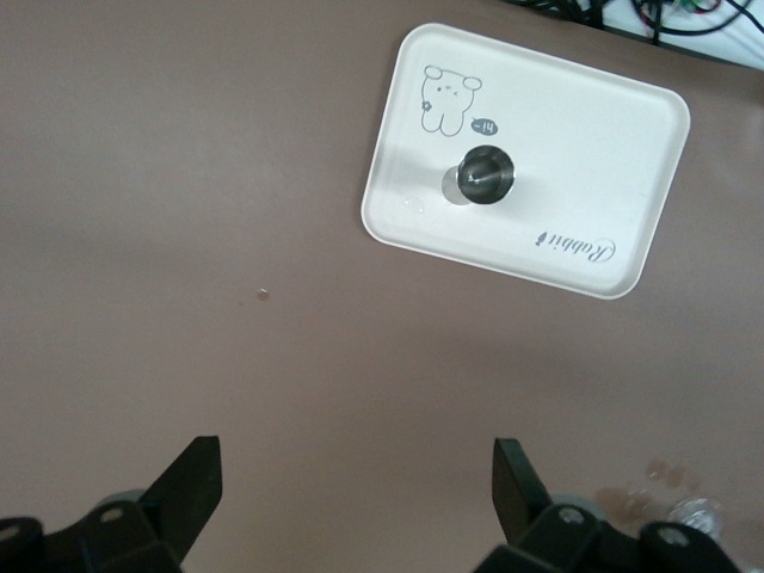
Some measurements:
the tray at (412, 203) vertical misalignment, end effector frame	up: 13 cm
the small crumb relative offset (hand frame)	left: 12 cm, up: 3 cm, forward: 34 cm
sideways alignment to the tray	right: 4 cm
the tray along-axis offset from the jaw tips	34 cm
